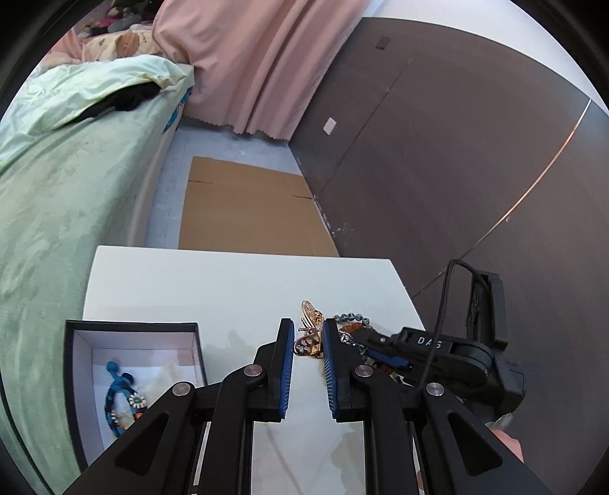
Q: Which is nearer in depth, pixel (434, 183) or pixel (275, 157)?
A: Pixel (434, 183)
Q: Estimate the distance from the camera to pixel (182, 224).
A: Around 79.2 cm
Q: What distance separates pixel (233, 387) from the camera?
A: Around 6.5 cm
Q: What distance separates pixel (165, 378) from the camera?
A: Around 15.2 cm
Q: Estimate the camera's range to pixel (254, 436).
A: Around 15.8 cm
